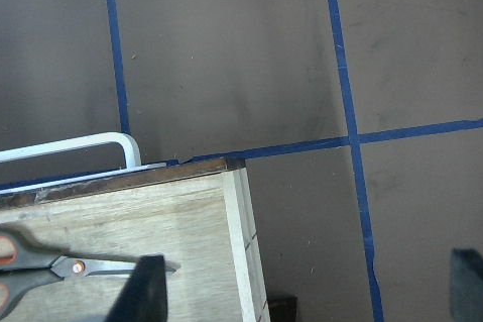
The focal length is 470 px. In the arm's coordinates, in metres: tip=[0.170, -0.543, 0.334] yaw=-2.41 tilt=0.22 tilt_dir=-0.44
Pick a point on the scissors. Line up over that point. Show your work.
Scissors: at (16, 264)
Going straight down, the gripper lands at: (314, 179)
Error right in the picture ≈ -0.246 m
Error up in the picture ≈ -0.056 m
Picture right, in the arm's axes = (cos(yaw), sin(yaw)) = (cos(-2.41), sin(-2.41)) = (-0.744, -0.668)
Picture up, in the arm's axes = (-sin(yaw), cos(yaw)) = (0.668, -0.744)
Move = error right · picture right + error up · picture up = -0.246 · (-0.744, -0.668) + (-0.056) · (0.668, -0.744) = (0.146, 0.206) m
Goal = tip + move = (0.170, -0.543) + (0.146, 0.206) = (0.316, -0.337) m
Distance to move = √(0.146² + 0.206²) = 0.252 m
Lined up already (within 0.02 m)? 0.252 ≥ 0.02, so no
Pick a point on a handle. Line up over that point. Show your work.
Handle: at (11, 285)
Going straight down, the gripper lands at: (314, 179)
Error right in the picture ≈ -0.250 m
Error up in the picture ≈ -0.072 m
Picture right, in the arm's axes = (cos(yaw), sin(yaw)) = (cos(-2.41), sin(-2.41)) = (-0.744, -0.668)
Picture up, in the arm's axes = (-sin(yaw), cos(yaw)) = (0.668, -0.744)
Move = error right · picture right + error up · picture up = -0.250 · (-0.744, -0.668) + (-0.072) · (0.668, -0.744) = (0.138, 0.221) m
Goal = tip + move = (0.170, -0.543) + (0.138, 0.221) = (0.308, -0.322) m
Distance to move = √(0.138² + 0.221²) = 0.261 m
Lined up already (within 0.02 m)? 0.261 ≥ 0.02, so no
